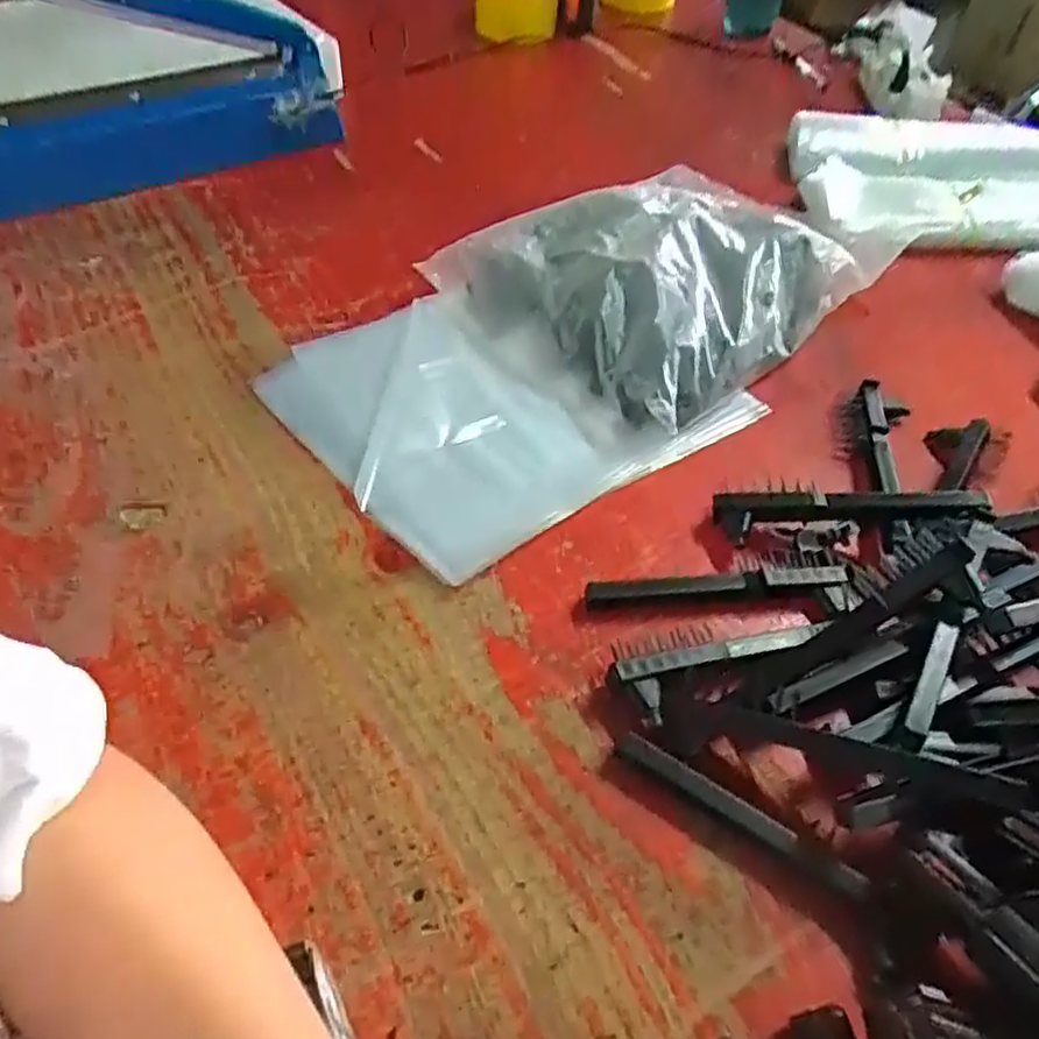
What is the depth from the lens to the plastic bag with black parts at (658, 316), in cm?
71.7
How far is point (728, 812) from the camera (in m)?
0.426
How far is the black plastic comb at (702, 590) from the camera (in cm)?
52.7
